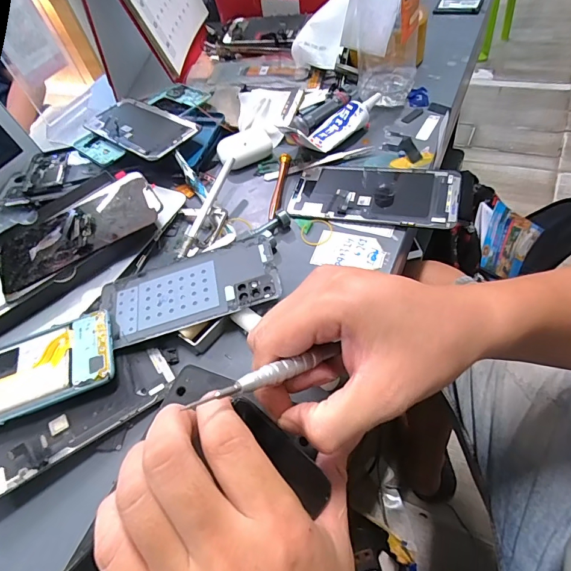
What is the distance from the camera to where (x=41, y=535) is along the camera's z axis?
0.798 feet

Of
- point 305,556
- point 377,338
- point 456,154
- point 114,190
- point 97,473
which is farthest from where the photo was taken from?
point 456,154

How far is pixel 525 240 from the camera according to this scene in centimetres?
95.7

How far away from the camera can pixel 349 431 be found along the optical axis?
0.18 m

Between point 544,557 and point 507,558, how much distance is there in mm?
49

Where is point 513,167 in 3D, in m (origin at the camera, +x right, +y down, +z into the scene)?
(0.812, -0.422, 1.382)

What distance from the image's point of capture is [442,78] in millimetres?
471

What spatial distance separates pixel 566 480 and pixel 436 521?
499mm

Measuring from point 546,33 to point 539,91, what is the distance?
559 millimetres

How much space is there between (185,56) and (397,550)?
0.79 m

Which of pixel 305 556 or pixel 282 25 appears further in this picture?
pixel 282 25

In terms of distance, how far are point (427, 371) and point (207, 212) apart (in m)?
0.26

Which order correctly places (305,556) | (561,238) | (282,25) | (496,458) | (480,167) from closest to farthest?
(305,556)
(496,458)
(282,25)
(561,238)
(480,167)

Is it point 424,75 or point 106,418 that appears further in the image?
point 424,75

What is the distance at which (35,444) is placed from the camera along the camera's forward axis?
25.3cm

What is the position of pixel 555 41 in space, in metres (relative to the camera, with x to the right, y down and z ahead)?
(1.300, -1.172, 1.867)

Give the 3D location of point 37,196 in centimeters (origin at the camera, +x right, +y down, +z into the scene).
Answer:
(-26.7, -9.6, 41.8)

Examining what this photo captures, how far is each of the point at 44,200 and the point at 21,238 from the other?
6.6 centimetres

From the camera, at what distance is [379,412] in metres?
0.18

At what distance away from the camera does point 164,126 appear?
0.45 m

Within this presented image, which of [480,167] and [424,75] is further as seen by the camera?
[480,167]

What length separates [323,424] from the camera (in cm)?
18.7

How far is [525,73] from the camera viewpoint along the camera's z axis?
5.733ft
